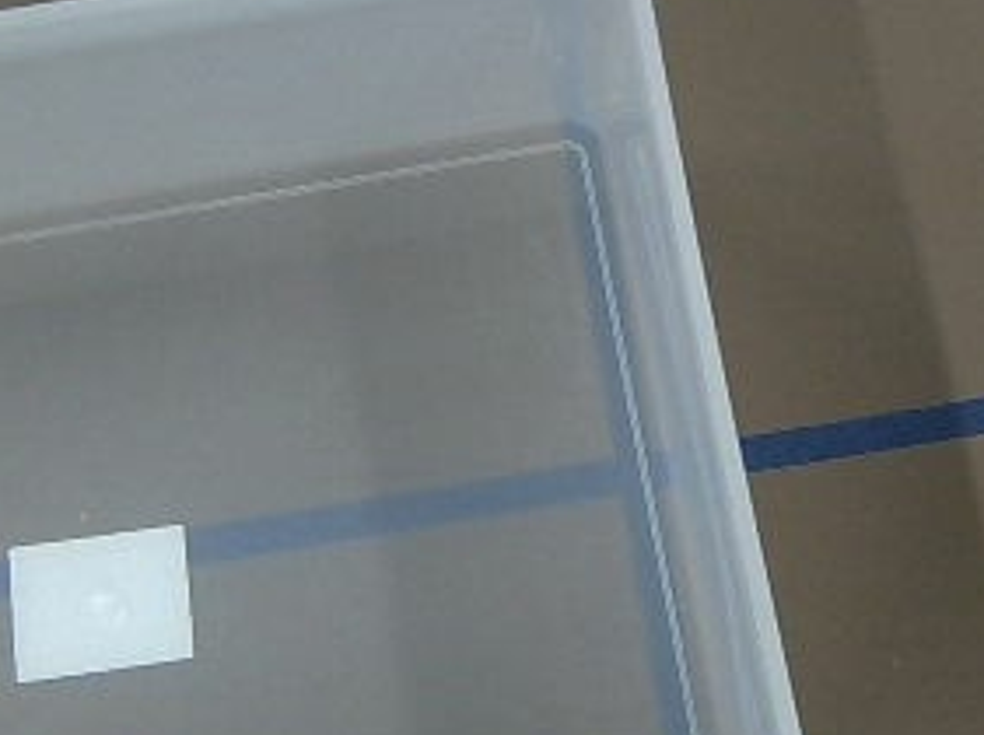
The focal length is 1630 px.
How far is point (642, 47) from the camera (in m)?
0.357
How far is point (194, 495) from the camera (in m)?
0.427
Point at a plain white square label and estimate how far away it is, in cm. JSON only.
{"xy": [103, 600], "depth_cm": 42.1}
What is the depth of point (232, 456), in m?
0.430
